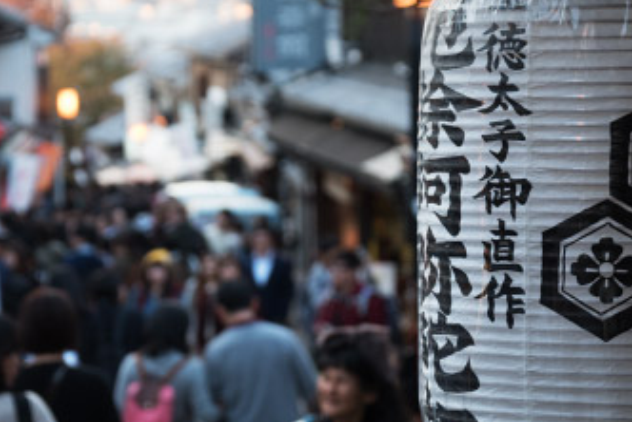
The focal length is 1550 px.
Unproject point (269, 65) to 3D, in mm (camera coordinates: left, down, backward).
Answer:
(776, -2416, -25744)

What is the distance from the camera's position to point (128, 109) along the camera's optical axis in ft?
235

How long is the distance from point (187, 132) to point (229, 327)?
161ft

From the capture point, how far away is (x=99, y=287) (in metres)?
13.6

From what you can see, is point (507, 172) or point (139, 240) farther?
point (139, 240)

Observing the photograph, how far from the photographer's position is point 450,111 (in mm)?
3050

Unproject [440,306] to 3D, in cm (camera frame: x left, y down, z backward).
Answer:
(-25, 19, -311)

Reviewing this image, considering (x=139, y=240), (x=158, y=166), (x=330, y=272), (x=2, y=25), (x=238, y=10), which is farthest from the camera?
(x=238, y=10)

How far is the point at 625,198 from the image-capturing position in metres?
2.90

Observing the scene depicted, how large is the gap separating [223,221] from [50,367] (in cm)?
1611

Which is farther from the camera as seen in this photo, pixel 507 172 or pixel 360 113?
pixel 360 113

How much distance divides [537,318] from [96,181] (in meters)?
52.8

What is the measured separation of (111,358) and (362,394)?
8.09 metres

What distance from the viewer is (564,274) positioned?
9.61 ft

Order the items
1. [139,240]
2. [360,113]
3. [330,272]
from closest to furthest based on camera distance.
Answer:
1. [330,272]
2. [139,240]
3. [360,113]

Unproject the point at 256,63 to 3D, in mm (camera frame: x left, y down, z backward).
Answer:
(1010, -2480, -26079)

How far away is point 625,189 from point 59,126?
49.1 m

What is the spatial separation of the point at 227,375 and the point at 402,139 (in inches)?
439

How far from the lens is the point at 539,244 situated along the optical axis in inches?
115

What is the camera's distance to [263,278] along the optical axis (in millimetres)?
16189

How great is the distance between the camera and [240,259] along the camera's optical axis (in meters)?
16.6

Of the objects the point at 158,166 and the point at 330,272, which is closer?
the point at 330,272

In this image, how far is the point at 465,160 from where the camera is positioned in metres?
3.03
